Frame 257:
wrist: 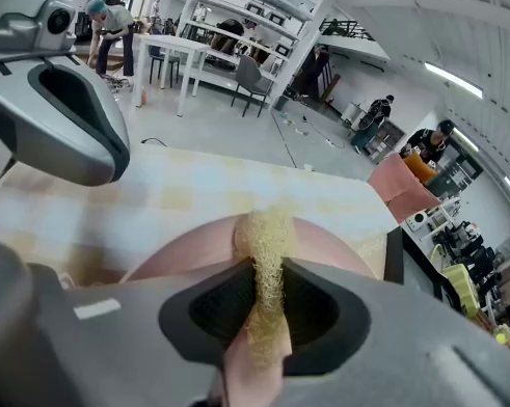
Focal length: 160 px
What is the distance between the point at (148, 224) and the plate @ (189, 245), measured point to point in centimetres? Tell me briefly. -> Somewhere around 6 cm.
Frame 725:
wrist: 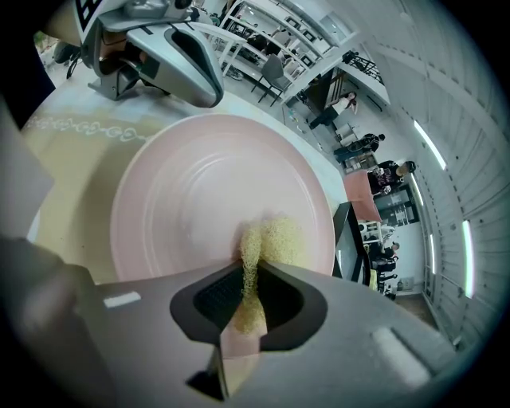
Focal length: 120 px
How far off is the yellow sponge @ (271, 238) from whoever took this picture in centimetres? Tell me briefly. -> Maybe 12 cm.
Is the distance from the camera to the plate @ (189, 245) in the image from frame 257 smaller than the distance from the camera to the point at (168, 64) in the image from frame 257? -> yes
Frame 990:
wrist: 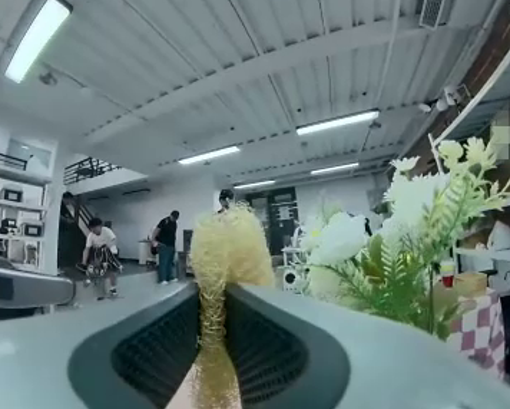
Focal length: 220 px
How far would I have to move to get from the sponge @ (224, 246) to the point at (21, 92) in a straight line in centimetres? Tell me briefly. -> My estimate is 358 cm.
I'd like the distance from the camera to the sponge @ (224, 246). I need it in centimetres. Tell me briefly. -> 12 cm from the camera.
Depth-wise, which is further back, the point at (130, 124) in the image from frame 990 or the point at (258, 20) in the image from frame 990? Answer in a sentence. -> The point at (130, 124) in the image from frame 990 is more distant.
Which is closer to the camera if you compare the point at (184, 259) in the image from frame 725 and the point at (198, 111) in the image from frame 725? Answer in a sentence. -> Pretty sure it's the point at (184, 259) in the image from frame 725.
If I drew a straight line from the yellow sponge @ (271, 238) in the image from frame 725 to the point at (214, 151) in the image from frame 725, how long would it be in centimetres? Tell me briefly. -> Best guess: 11 cm.
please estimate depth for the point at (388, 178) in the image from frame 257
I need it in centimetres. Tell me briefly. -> 112 cm.
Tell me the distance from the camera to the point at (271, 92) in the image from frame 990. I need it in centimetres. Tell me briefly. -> That's 271 cm.
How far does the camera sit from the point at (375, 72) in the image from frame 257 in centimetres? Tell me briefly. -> Close to 298 cm.
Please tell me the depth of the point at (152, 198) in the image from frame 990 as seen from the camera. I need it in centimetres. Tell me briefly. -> Depth: 496 cm.
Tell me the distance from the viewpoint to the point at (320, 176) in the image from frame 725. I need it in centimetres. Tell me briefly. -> Somewhere near 29 cm.
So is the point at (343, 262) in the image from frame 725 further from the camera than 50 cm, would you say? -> no
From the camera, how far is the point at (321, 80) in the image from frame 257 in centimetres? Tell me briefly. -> I'd estimate 427 cm.
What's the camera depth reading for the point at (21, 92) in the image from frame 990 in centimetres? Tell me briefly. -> Depth: 156 cm.
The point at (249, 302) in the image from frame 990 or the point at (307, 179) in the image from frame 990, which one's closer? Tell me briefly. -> That's the point at (249, 302) in the image from frame 990.
